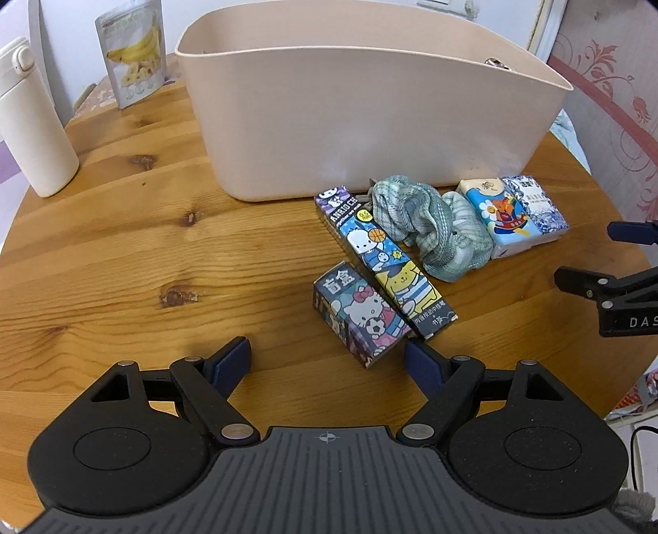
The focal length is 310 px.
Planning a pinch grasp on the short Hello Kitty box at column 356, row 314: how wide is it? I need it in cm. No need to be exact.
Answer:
3 centimetres
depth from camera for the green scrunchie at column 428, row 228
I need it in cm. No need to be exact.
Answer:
17 centimetres
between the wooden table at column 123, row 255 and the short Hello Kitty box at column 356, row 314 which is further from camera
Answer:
the wooden table
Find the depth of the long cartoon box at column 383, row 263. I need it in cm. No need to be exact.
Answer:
17 centimetres
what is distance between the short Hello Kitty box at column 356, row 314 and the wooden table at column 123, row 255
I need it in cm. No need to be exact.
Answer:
17 centimetres
